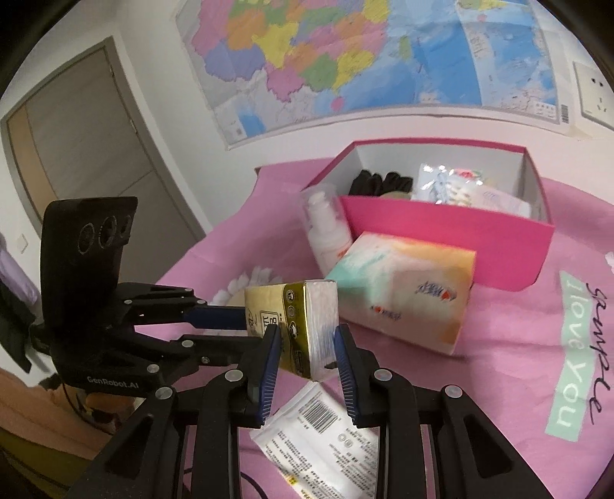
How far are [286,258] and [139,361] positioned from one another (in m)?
0.27

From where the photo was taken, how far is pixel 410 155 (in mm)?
308

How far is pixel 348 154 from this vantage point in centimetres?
34.3

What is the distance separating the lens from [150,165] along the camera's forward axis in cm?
106.6

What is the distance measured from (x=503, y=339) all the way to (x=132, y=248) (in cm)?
153.2

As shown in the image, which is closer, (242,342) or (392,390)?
(392,390)

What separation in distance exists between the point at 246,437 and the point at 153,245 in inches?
54.21

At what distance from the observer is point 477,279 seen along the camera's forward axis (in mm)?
198

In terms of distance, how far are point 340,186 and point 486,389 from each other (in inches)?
12.39

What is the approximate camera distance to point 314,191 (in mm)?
217

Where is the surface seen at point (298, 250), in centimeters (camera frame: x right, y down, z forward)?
(-1.5, -2.6, 35.3)

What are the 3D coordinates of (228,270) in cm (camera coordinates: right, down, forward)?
(-13.2, 0.5, 37.8)

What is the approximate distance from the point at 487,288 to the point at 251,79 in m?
0.64

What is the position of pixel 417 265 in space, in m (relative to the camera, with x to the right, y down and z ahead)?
(0.090, -0.002, 0.182)

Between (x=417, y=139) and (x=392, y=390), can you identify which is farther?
(x=417, y=139)

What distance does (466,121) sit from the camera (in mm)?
251

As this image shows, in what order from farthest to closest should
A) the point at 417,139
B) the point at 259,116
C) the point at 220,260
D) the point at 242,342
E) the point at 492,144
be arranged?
the point at 259,116 > the point at 220,260 > the point at 417,139 > the point at 492,144 > the point at 242,342

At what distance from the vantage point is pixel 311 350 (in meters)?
0.11

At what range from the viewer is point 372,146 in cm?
33.6

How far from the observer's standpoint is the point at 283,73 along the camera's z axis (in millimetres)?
384

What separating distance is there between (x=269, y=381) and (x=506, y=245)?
0.21 meters

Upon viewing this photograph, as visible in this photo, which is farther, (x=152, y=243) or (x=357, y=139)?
(x=152, y=243)

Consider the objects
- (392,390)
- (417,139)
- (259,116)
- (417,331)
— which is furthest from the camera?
(259,116)
